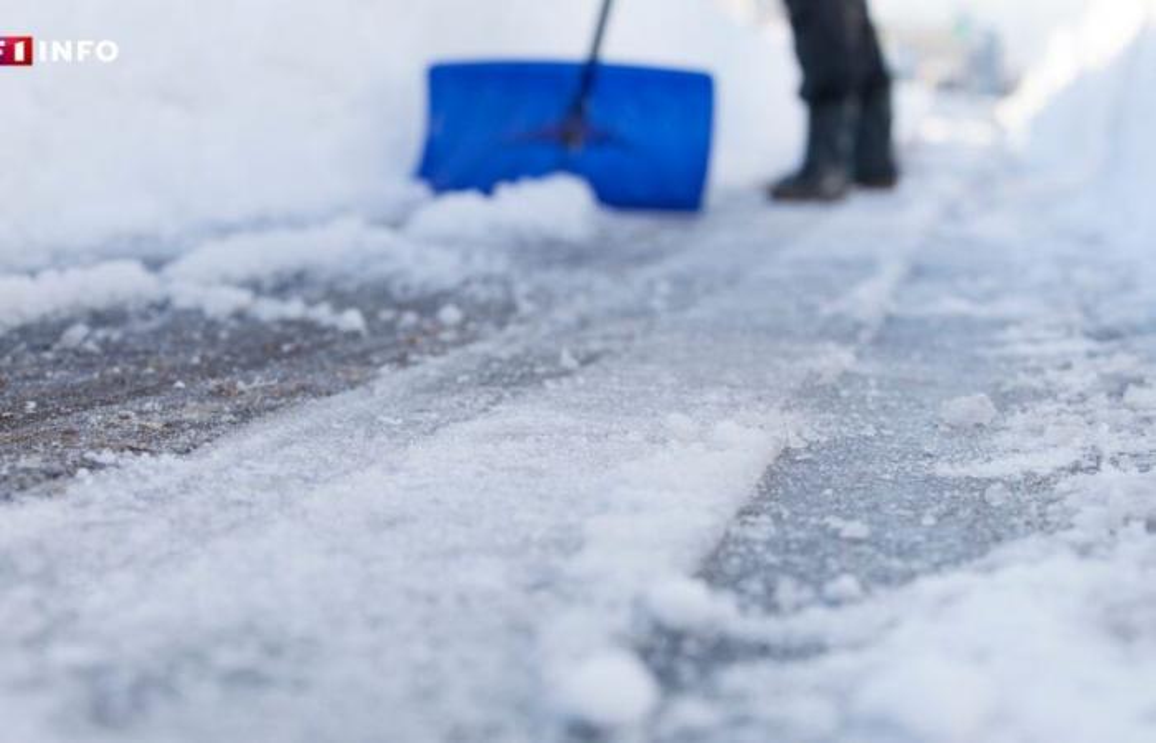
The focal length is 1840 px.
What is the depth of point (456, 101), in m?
3.390
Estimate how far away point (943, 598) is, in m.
1.715
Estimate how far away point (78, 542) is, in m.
1.755
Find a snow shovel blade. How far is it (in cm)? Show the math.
Location: (537, 134)
Edge pixels: (431, 121), (709, 141)
Size in pixels = √((709 - 431)² + (141 - 121)²) = 279 px
Physical size ≈ 50.6 cm
Distance from the camera = focal length · physical size / size in pixels = 1840 · 50.6 / 279 = 333.7 cm
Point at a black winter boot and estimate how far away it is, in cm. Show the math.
Location: (823, 157)
Edge pixels: (803, 200), (848, 101)
Size in pixels = √((848 - 803)² + (200 - 101)²) = 109 px
Physical size ≈ 22.2 cm
Distance from the camera = focal length · physical size / size in pixels = 1840 · 22.2 / 109 = 374.8 cm
